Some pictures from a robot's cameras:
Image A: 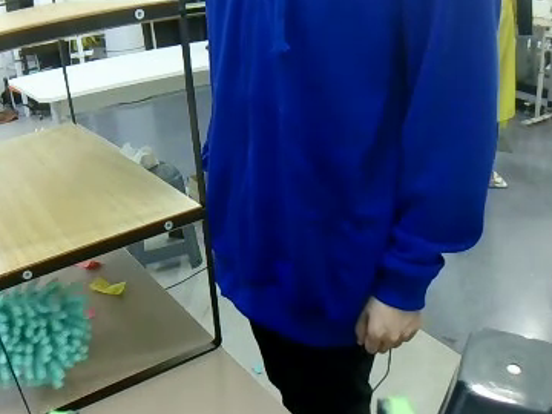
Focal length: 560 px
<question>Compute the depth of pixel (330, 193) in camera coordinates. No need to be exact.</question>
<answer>0.65 meters</answer>
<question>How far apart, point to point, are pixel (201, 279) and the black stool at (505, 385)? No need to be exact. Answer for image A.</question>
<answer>1.51 meters</answer>
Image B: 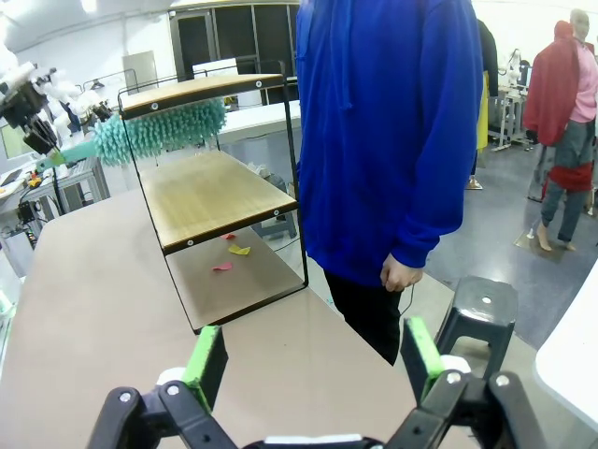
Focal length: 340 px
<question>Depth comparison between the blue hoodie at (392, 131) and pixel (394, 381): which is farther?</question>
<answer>the blue hoodie at (392, 131)</answer>
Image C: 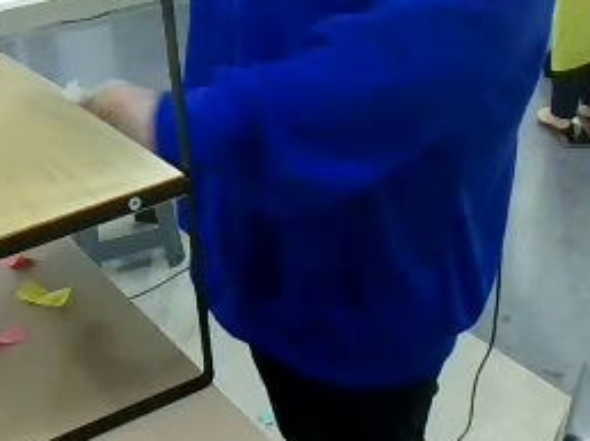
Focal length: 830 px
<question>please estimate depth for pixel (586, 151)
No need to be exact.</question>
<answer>2.86 meters</answer>
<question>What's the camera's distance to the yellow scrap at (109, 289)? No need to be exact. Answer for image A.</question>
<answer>0.66 meters</answer>
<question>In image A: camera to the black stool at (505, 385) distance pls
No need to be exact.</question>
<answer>1.07 meters</answer>
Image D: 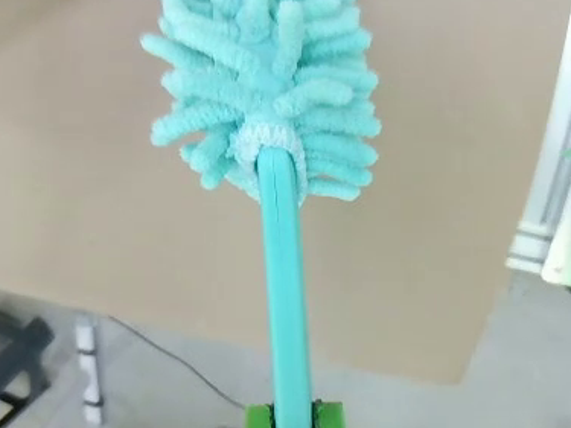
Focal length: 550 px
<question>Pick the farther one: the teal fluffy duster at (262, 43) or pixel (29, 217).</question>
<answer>pixel (29, 217)</answer>
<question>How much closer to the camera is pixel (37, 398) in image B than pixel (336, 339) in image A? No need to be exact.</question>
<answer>0.37 meters</answer>
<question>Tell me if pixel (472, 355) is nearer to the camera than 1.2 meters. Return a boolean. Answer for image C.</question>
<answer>false</answer>
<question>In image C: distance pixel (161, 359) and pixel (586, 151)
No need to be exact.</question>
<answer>2.57 meters</answer>
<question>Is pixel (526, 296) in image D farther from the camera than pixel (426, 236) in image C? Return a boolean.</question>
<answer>true</answer>
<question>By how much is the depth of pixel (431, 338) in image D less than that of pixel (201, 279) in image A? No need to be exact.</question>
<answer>1.83 meters</answer>
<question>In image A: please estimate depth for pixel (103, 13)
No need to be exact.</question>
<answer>0.38 meters</answer>
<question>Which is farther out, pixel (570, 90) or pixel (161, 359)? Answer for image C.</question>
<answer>pixel (570, 90)</answer>
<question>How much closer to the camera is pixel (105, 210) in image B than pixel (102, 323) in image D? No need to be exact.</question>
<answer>0.72 meters</answer>
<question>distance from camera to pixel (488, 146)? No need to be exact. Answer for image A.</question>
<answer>0.56 meters</answer>
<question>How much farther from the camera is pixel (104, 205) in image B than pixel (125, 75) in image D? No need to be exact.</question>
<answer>0.54 meters</answer>
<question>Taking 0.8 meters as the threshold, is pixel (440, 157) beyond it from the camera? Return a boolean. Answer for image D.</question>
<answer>false</answer>
